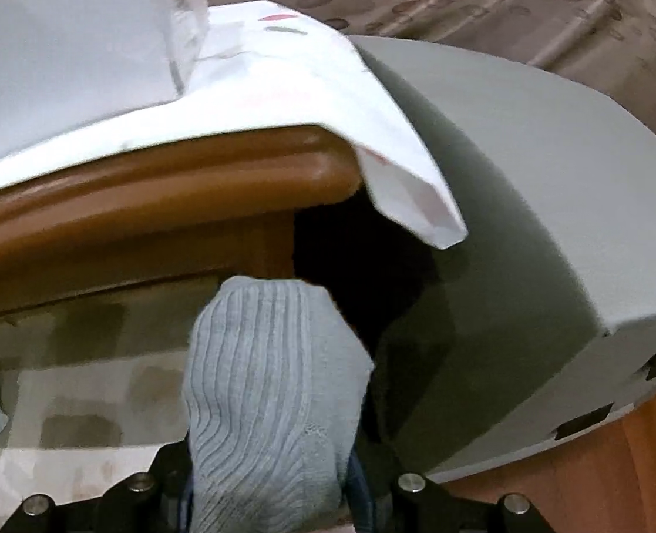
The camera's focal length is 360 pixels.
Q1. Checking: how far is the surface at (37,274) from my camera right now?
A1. The photo places the surface at (37,274) at a depth of 5.0 inches.

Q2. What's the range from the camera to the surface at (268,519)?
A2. The z-distance from the camera to the surface at (268,519) is 3.1 inches.

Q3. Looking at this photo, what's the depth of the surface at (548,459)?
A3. The distance from the camera to the surface at (548,459) comes out to 17.4 inches.

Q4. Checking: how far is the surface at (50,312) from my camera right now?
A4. The surface at (50,312) lies at roughly 11.0 inches from the camera.

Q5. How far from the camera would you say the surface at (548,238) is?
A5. In camera coordinates, the surface at (548,238) has a depth of 4.8 inches.

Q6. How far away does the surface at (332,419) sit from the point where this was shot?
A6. The distance between the lens and the surface at (332,419) is 3.6 inches.

